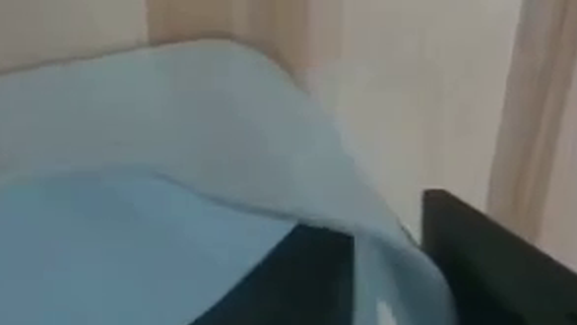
(1) Find the real distance, not the image one, between the spot at x=111, y=286 and the spot at x=448, y=26.
Solution: The distance from the spot at x=111, y=286 to the spot at x=448, y=26 is 109 millimeters.
(2) How far does the camera sit from the spot at x=406, y=73?
Solution: The camera sees the spot at x=406, y=73 at a depth of 164 millimeters.
(3) Looking at this photo, what's the depth of the spot at x=304, y=20?
Solution: The camera sees the spot at x=304, y=20 at a depth of 152 millimeters.
(4) Can you measure the spot at x=406, y=73 to the spot at x=158, y=249?
Solution: The segment joining the spot at x=406, y=73 and the spot at x=158, y=249 has a length of 77 millimeters.
(5) Give the depth of the spot at x=158, y=249 relative to the camera.
Solution: The spot at x=158, y=249 lies at roughly 166 millimeters from the camera.
(6) Measure the spot at x=304, y=20 to the spot at x=268, y=235, straight line.
Solution: distance from the spot at x=304, y=20 to the spot at x=268, y=235 is roughly 58 millimeters
